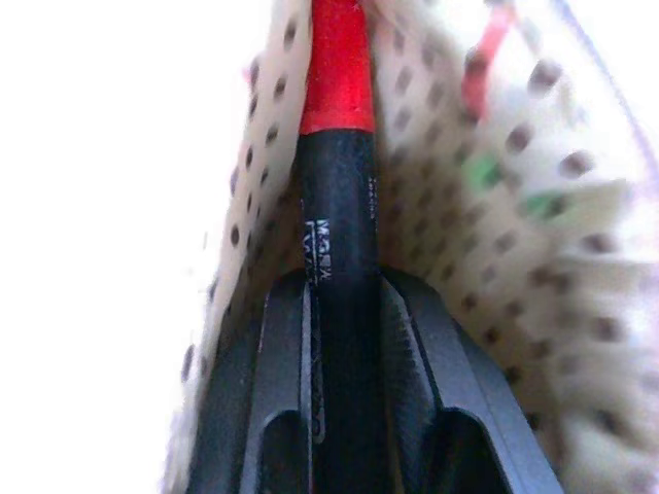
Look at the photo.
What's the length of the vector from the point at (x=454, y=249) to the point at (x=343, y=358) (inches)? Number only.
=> 1.4
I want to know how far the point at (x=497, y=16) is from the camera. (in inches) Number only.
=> 2.4
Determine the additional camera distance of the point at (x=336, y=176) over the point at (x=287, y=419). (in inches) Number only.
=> 1.1
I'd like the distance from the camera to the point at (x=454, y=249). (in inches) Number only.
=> 3.7
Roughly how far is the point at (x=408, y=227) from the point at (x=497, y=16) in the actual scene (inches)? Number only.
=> 2.1
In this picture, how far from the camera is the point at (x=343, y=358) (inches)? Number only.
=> 3.4
